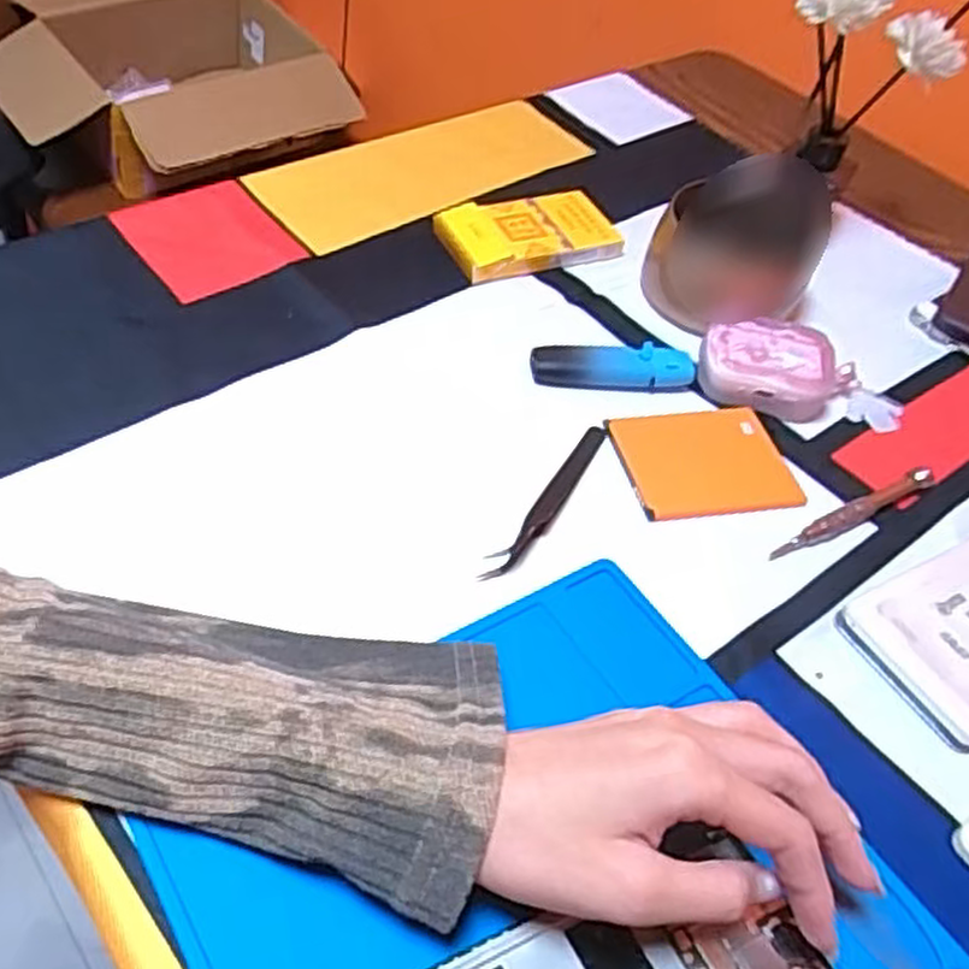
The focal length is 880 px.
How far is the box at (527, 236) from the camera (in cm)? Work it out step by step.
Edge pixels: (445, 248), (608, 218)
True size across the line of sight: about 10.0 cm
Size in the image = sqrt((608 - 445)^2 + (248 - 218)^2) = 166 px
Distance from the camera = focal length * true size / size in the image = 880 * 10.0 / 166 = 53.0 cm
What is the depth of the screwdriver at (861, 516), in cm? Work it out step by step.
Edge pixels: (770, 560), (931, 472)
True size across the line of sight: about 8.7 cm
Size in the image = sqrt((931 - 770)^2 + (560 - 472)^2) = 183 px
Distance from the camera = focal length * true size / size in the image = 880 * 8.7 / 183 = 41.8 cm
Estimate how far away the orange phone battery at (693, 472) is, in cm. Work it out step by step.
Edge pixels: (607, 423), (805, 502)
True size across the line of sight: about 10.4 cm
Size in the image = sqrt((805 - 607)^2 + (502 - 423)^2) = 213 px
Distance from the camera = focal length * true size / size in the image = 880 * 10.4 / 213 = 43.0 cm
